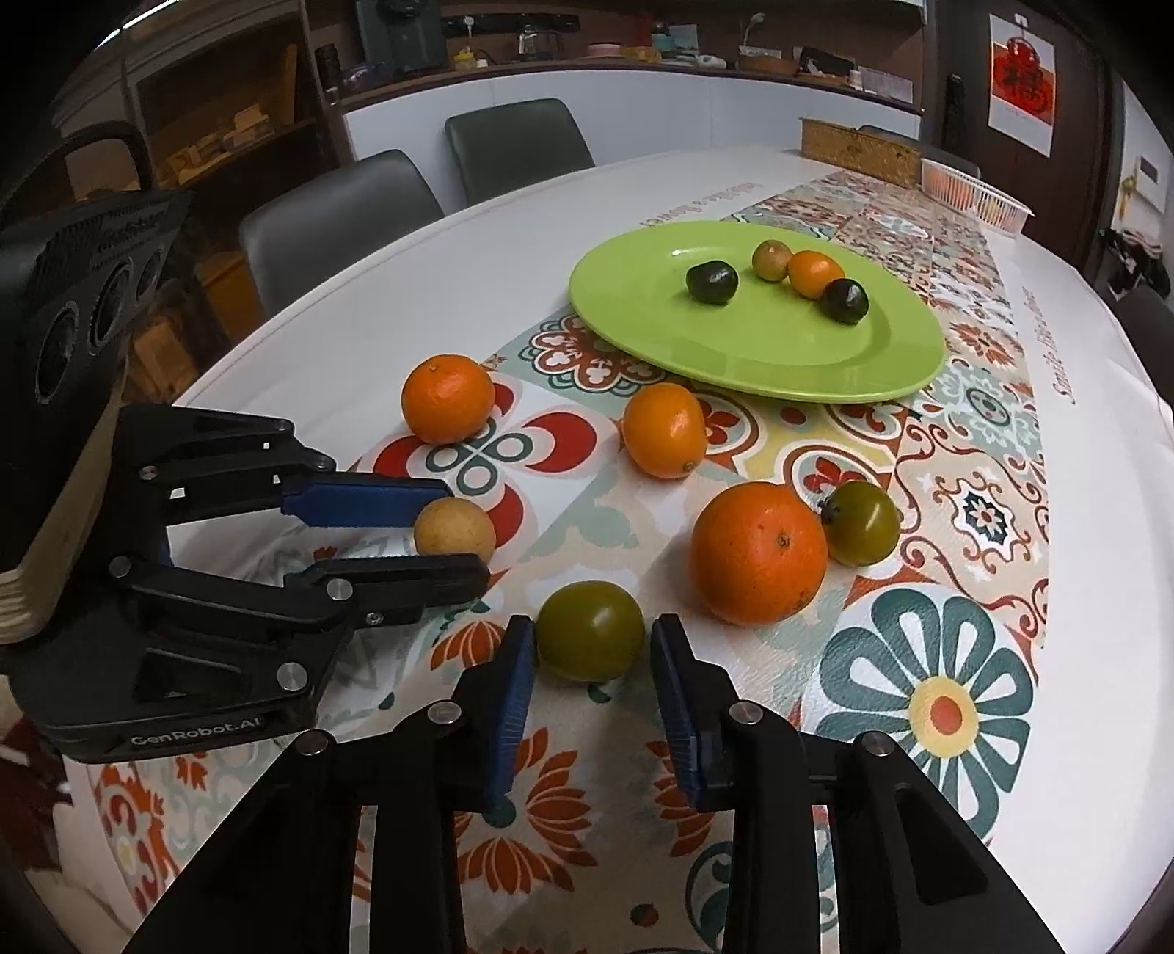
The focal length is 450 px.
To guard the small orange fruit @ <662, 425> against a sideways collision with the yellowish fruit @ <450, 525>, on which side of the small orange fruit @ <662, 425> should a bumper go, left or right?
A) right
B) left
B
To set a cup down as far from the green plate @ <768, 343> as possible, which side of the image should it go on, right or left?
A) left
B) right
A
